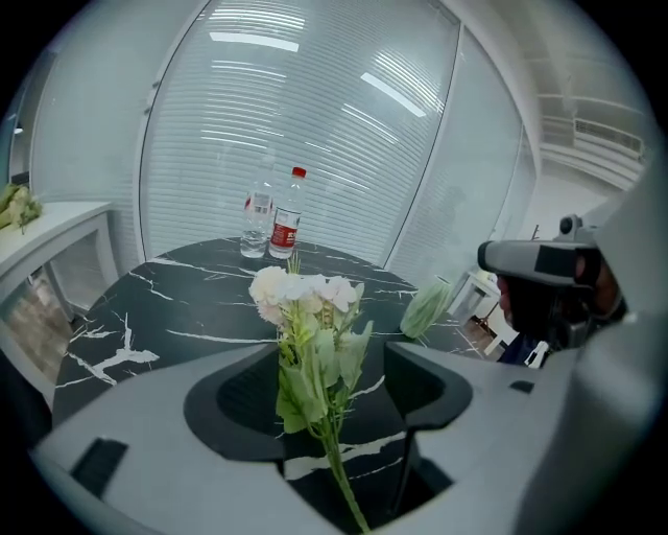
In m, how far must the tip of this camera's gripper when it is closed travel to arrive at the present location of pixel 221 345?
0.16

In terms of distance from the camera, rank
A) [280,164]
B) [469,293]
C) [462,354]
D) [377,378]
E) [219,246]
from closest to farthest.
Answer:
[377,378] < [462,354] < [219,246] < [280,164] < [469,293]

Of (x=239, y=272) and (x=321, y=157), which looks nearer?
(x=239, y=272)

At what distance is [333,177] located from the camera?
556mm

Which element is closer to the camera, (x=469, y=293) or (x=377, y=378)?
(x=377, y=378)

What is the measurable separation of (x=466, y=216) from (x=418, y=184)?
53.9 cm

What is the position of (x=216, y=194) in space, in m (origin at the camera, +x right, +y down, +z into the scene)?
(-0.412, -0.257, 0.456)

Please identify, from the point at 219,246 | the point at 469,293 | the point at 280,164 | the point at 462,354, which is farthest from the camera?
the point at 469,293

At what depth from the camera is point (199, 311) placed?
18.9cm

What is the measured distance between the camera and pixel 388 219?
715mm

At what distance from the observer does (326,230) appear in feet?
2.15

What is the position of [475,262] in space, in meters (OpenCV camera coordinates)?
(1.336, -0.042, 1.175)

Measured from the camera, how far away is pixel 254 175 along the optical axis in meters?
0.47

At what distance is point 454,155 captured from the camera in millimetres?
604

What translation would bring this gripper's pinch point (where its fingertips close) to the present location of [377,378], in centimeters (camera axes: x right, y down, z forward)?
(5.5, 10.5, 8.1)

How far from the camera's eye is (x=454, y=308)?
130.0cm

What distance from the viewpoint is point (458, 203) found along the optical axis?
76.8cm

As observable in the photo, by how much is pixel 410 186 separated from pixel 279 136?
602mm

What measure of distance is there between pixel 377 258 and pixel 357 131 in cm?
58.8

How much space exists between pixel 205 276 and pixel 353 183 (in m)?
0.59

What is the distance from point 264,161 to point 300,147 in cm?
25.6

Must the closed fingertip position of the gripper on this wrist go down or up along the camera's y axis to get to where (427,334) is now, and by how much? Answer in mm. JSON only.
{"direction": "down", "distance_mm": 102}

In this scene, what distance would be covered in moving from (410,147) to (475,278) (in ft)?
4.14

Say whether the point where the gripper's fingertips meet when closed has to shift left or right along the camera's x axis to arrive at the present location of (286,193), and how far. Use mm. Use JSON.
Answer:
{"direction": "left", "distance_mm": 120}

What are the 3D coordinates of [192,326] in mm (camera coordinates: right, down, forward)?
(-190, 81, 165)

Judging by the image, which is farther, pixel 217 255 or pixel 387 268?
pixel 387 268

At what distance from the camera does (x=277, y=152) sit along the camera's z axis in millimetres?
454
